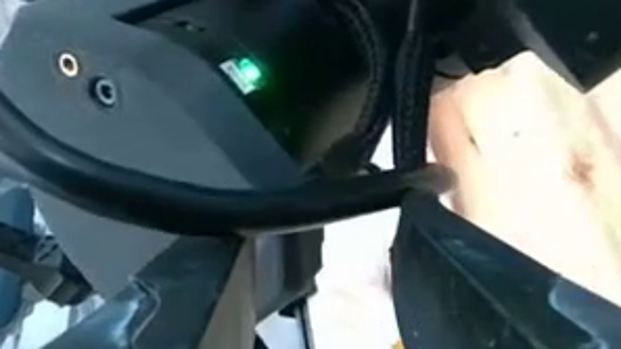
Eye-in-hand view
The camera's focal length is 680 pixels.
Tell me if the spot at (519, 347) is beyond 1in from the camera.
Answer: yes
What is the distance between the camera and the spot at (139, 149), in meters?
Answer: Somewhere near 0.121m.
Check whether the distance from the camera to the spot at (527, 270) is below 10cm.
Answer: yes
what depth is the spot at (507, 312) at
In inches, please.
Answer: Its depth is about 2.7in.
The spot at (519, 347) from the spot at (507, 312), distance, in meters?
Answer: It comes to 0.004m.
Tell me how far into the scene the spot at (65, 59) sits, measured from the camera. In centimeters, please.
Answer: Estimated at 12.0cm.
